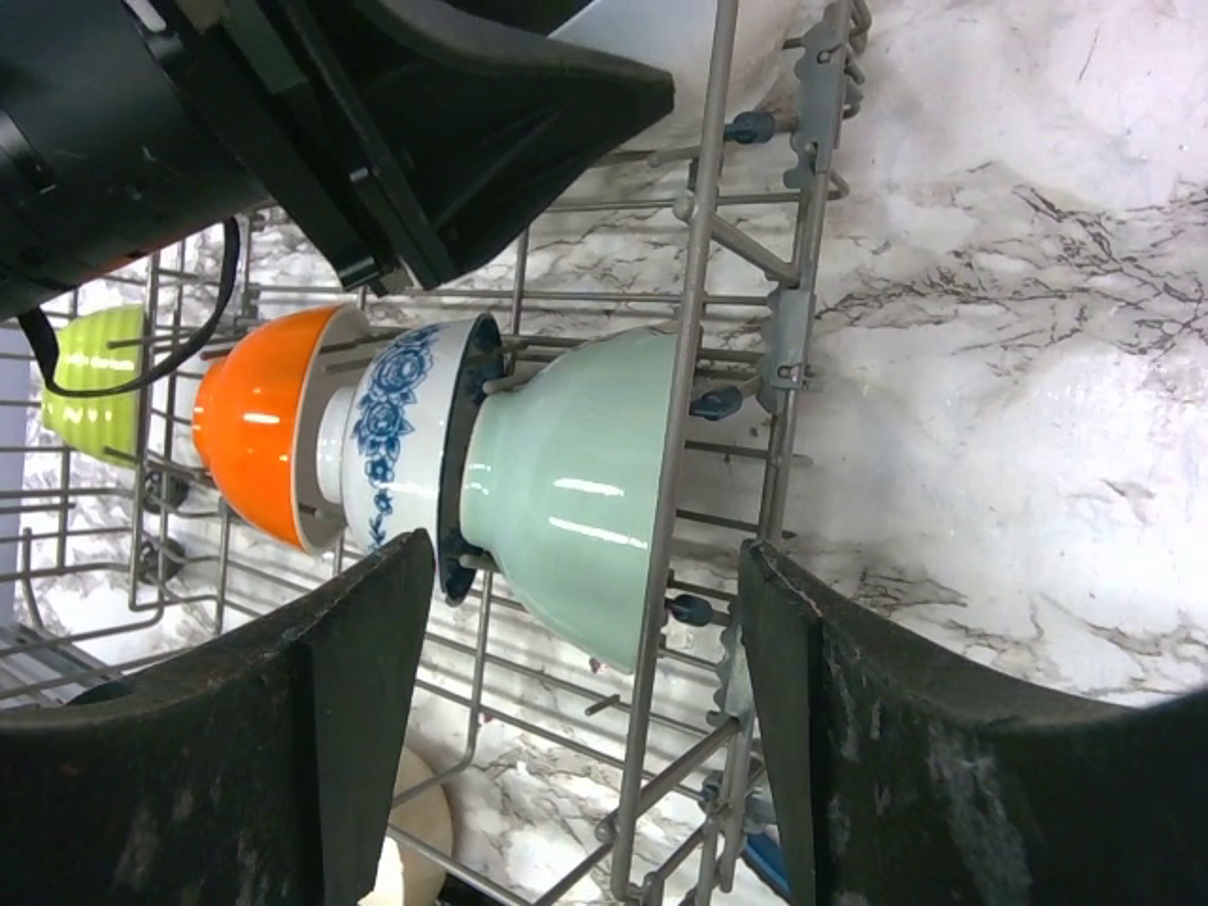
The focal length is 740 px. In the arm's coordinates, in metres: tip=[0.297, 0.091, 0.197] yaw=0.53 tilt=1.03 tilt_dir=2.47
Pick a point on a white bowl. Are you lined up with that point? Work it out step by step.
White bowl: at (397, 433)
Going straight down, the gripper lands at: (829, 525)
Offset right in the picture ≈ -0.108 m
Offset up in the picture ≈ 0.035 m
Picture right, in the arm's axes = (cos(yaw), sin(yaw)) = (cos(0.53), sin(0.53)) = (0.863, 0.506)
Picture up, in the arm's axes = (-sin(yaw), cos(yaw)) = (-0.506, 0.863)
Move = offset right · picture right + offset up · picture up = -0.108 · (0.863, 0.506) + 0.035 · (-0.506, 0.863) = (-0.111, -0.024) m
New position = tip + move = (0.297, 0.091) + (-0.111, -0.024) = (0.186, 0.067) m
Distance to move = √((-0.111)² + (-0.024)²) = 0.114 m
Lined up (within 0.02 m)? 0.114 ≥ 0.02, so no
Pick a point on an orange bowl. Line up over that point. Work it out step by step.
Orange bowl: at (261, 397)
Going straight down, the gripper lands at: (829, 525)
Offset right in the picture ≈ -0.191 m
Offset up in the picture ≈ 0.055 m
Picture right, in the arm's axes = (cos(yaw), sin(yaw)) = (cos(0.53), sin(0.53)) = (0.863, 0.506)
Picture up, in the arm's axes = (-sin(yaw), cos(yaw)) = (-0.506, 0.863)
Move = offset right · picture right + offset up · picture up = -0.191 · (0.863, 0.506) + 0.055 · (-0.506, 0.863) = (-0.193, -0.049) m
New position = tip + move = (0.297, 0.091) + (-0.193, -0.049) = (0.104, 0.042) m
Distance to move = √((-0.193)² + (-0.049)²) = 0.199 m
Lined up already (within 0.02 m)? 0.199 ≥ 0.02, so no
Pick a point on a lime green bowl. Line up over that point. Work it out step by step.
Lime green bowl: at (99, 425)
Going straight down, the gripper lands at: (829, 525)
Offset right in the picture ≈ -0.380 m
Offset up in the picture ≈ 0.058 m
Picture right, in the arm's axes = (cos(yaw), sin(yaw)) = (cos(0.53), sin(0.53)) = (0.863, 0.506)
Picture up, in the arm's axes = (-sin(yaw), cos(yaw)) = (-0.506, 0.863)
Move = offset right · picture right + offset up · picture up = -0.380 · (0.863, 0.506) + 0.058 · (-0.506, 0.863) = (-0.357, -0.142) m
New position = tip + move = (0.297, 0.091) + (-0.357, -0.142) = (-0.060, -0.051) m
Distance to move = √((-0.357)² + (-0.142)²) = 0.384 m
Lined up already (within 0.02 m)? 0.384 ≥ 0.02, so no
